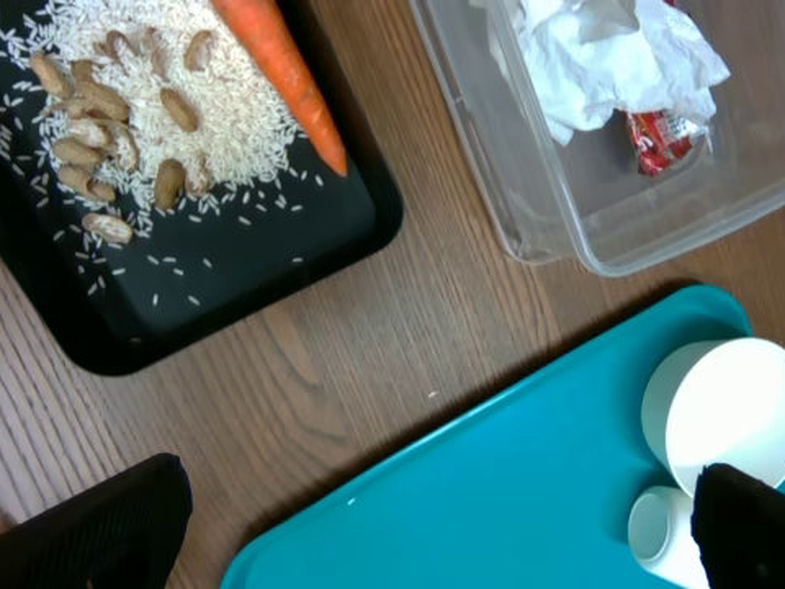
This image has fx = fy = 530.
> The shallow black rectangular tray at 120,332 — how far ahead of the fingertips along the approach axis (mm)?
Roughly 187 millimetres
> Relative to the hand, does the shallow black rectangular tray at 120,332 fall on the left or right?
Left
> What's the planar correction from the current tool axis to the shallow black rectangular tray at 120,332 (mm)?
Left 182 millimetres, then down 78 millimetres
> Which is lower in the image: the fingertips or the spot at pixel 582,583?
The spot at pixel 582,583
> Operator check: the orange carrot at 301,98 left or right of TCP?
Left
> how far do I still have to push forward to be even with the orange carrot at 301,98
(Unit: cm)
Roughly 23.6 centimetres
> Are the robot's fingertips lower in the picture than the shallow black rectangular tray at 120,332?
Yes
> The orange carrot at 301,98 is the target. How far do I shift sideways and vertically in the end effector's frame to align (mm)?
Left 77 millimetres, then up 41 millimetres
